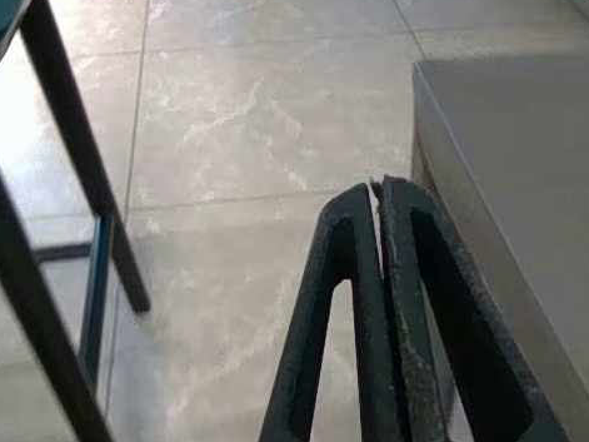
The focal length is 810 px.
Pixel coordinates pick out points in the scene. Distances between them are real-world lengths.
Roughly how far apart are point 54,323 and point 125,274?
0.382m

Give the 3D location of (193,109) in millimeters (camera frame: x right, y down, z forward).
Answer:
(-192, -212, 1556)

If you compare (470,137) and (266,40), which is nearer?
(470,137)

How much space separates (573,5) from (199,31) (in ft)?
2.837

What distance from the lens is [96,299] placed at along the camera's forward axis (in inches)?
34.27

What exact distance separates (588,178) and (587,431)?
0.430 feet

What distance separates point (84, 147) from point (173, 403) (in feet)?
1.064

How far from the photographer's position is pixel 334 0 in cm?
195.0

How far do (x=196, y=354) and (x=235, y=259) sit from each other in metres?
0.195

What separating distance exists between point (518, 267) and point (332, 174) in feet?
3.499

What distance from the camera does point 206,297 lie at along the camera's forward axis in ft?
3.717

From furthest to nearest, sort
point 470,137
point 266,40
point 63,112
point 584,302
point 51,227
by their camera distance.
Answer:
point 266,40, point 51,227, point 63,112, point 470,137, point 584,302

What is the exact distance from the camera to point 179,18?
190.4cm

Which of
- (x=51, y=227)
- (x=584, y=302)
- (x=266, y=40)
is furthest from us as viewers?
(x=266, y=40)

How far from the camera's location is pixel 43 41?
0.825 meters

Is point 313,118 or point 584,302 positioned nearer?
point 584,302

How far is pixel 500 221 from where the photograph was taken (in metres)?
0.328

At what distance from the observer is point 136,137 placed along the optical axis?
58.56 inches

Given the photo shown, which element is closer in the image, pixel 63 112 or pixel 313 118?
pixel 63 112

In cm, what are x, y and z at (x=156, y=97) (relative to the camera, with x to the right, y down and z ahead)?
(-26.9, -24.2, 159.8)

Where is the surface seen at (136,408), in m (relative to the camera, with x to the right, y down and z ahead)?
(-0.190, 0.227, 0.976)

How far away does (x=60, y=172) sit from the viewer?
1.408m

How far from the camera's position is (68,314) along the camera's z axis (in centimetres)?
111.5
